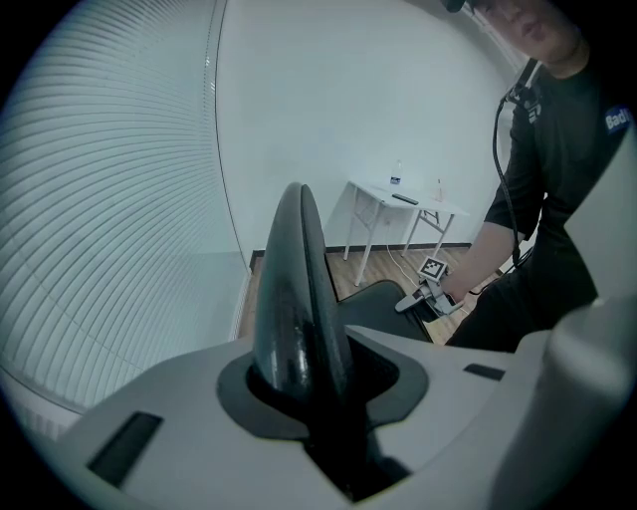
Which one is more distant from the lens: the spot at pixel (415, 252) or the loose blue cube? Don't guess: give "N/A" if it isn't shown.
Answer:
N/A
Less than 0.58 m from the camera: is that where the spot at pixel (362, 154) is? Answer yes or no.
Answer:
no
